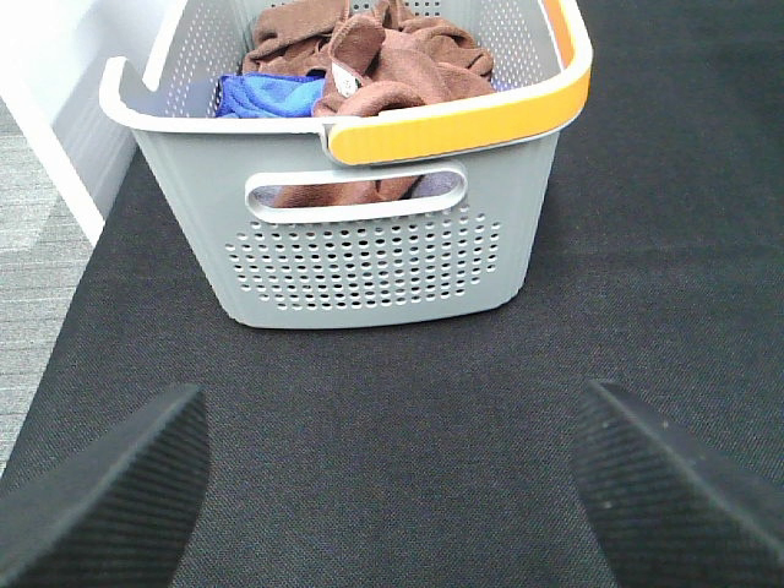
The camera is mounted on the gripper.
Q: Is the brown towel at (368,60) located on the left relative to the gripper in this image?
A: yes
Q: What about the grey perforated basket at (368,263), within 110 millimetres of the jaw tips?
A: no
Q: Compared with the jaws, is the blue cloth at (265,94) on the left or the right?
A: Looks like left.
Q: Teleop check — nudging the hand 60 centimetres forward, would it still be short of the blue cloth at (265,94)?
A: no
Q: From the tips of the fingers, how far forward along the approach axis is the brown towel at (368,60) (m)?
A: 0.405 metres ahead.
